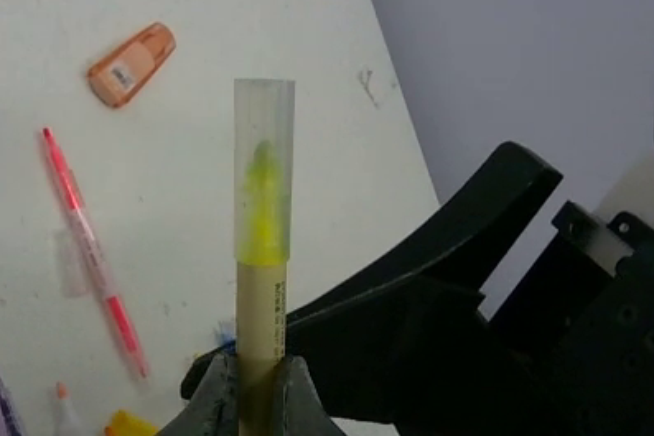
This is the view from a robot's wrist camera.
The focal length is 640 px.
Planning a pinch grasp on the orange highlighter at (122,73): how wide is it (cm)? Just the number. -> 2.4
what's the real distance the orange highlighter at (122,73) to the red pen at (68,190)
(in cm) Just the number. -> 8.5
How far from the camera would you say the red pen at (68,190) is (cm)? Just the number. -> 32.6
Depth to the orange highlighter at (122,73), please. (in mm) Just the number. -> 369
